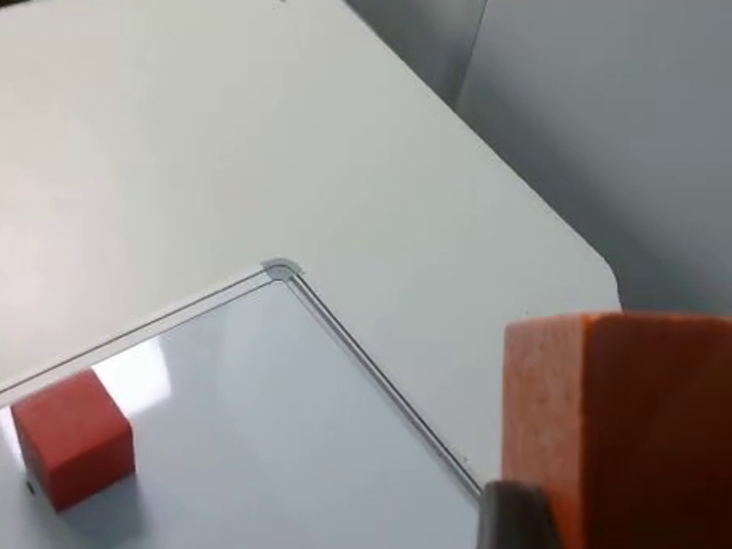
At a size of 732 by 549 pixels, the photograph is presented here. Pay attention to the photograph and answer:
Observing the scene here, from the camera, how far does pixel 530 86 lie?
851 millimetres

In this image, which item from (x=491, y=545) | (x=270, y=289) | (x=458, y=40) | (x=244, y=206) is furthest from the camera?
(x=458, y=40)

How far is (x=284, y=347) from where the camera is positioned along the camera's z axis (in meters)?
0.668

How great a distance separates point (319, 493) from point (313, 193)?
264mm

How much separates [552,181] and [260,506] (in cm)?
42.8

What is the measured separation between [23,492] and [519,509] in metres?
0.523

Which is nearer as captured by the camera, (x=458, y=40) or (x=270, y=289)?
(x=270, y=289)

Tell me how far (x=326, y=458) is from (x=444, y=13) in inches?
18.70

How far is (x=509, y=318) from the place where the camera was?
2.379ft

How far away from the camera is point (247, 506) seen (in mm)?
587

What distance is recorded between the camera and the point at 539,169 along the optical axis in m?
0.879

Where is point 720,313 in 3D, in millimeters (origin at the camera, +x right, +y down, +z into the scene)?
(277, 31, 763)

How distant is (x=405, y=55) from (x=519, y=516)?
916 millimetres

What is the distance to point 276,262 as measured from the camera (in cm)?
71.6

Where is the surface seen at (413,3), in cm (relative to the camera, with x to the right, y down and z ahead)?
(4.6, -26.1, 94.5)

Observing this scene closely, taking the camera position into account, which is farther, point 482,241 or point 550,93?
point 550,93

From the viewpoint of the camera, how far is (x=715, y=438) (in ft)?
0.316

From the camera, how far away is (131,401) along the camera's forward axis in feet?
2.041

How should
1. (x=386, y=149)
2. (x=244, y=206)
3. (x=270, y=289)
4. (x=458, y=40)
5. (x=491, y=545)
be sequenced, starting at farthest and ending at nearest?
(x=458, y=40) → (x=386, y=149) → (x=244, y=206) → (x=270, y=289) → (x=491, y=545)

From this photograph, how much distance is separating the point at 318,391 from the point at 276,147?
0.240m

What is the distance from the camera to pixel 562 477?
4.10 inches

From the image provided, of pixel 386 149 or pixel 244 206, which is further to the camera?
pixel 386 149

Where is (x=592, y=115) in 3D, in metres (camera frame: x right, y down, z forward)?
(0.186, -0.130, 0.801)
